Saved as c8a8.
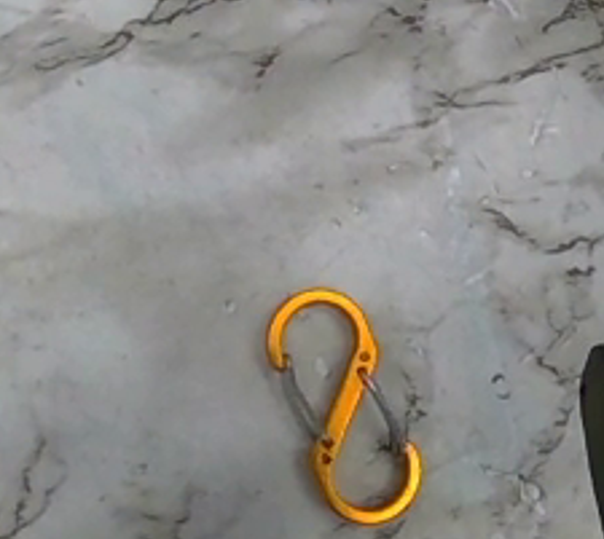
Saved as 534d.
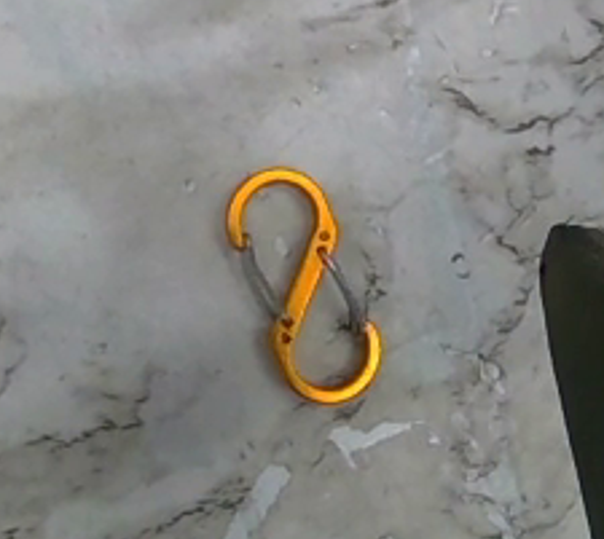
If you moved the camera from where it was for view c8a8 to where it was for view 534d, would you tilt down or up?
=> down
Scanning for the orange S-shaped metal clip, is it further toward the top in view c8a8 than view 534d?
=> no
